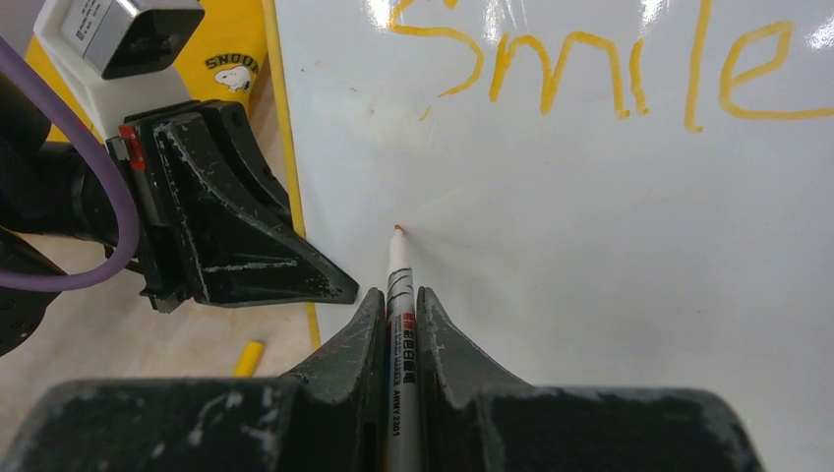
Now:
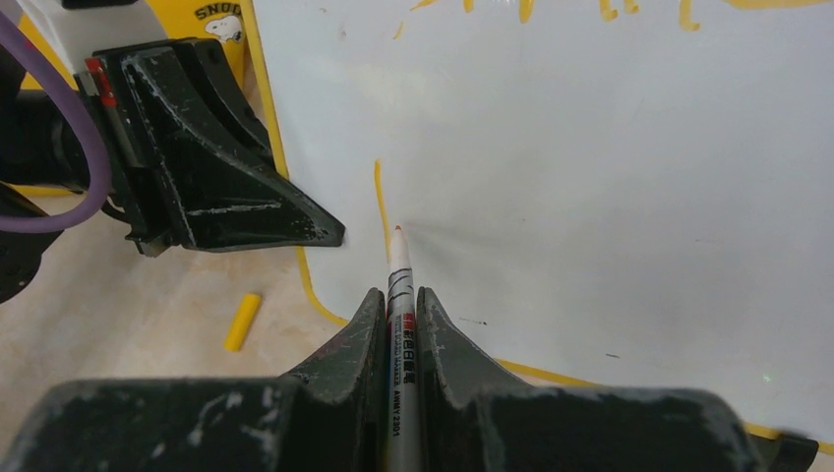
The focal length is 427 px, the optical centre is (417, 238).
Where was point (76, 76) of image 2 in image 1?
[108, 141]
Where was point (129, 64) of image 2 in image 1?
[161, 131]
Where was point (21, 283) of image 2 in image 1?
[23, 335]
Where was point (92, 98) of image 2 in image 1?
[122, 162]
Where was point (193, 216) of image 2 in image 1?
[208, 273]
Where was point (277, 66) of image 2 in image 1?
[304, 135]
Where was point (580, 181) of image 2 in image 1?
[591, 254]
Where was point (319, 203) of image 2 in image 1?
[334, 261]
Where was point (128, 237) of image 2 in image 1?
[142, 293]
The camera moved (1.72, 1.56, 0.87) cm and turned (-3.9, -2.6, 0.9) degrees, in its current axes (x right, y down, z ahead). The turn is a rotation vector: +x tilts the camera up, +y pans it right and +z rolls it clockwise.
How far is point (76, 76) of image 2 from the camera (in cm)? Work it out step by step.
In image 1: (108, 141)
Lens distortion: small
Without the rotation = (108, 141) rotated by (3.9, 2.6, -0.9) degrees = (130, 118)
Shift in x = 130 - 76 = 54 px
Pixels from centre = 130 - 417 = -287 px
Depth = (focal length × move right - pixels from centre × move ahead) / shift = (427 × 1.72 - (-287) × 0.87) / 54 = (734.44 - (-249.69)) / 54 = 984.13 / 54 = 18.2 cm
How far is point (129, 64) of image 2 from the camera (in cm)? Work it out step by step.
In image 1: (161, 131)
Lens distortion: small
Without the rotation = (161, 131) rotated by (3.9, 2.6, -0.9) degrees = (180, 107)
Shift in x = 180 - 129 = 51 px
Pixels from centre = 180 - 417 = -237 px
Depth = (focal length × move right - pixels from centre × move ahead) / shift = (427 × 1.72 - (-237) × 0.87) / 51 = (734.44 - (-206.19)) / 51 = 940.63 / 51 = 18.4 cm
